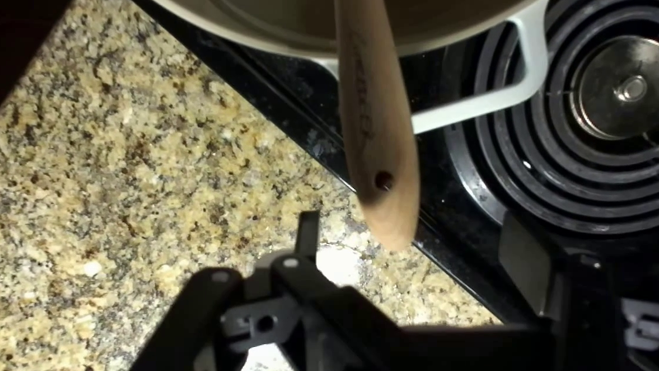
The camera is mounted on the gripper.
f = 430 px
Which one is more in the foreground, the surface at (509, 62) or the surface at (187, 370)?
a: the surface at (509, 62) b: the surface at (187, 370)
b
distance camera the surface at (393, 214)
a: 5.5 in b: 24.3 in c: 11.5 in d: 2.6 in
a
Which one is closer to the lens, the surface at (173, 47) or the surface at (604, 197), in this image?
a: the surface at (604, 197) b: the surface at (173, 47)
a
